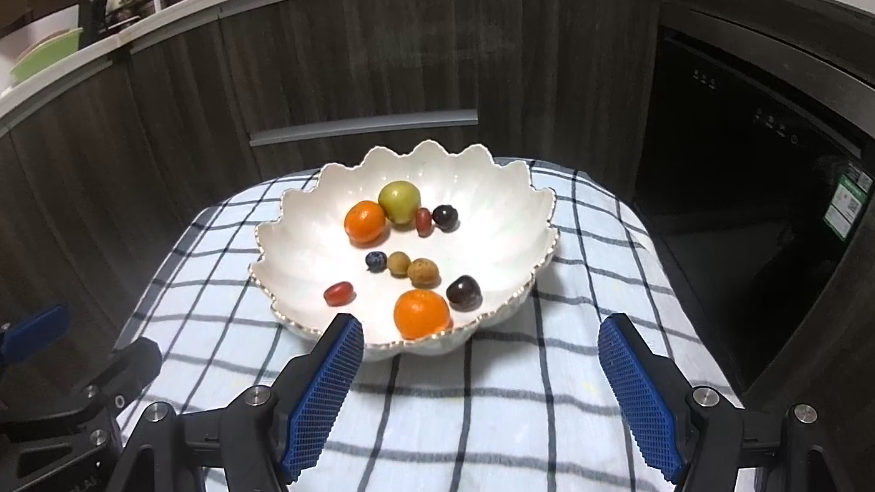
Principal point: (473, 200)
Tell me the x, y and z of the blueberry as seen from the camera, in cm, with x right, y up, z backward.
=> (-9.9, -4.7, -35.6)
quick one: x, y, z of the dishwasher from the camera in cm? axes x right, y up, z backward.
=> (40.6, 8.5, -46.2)
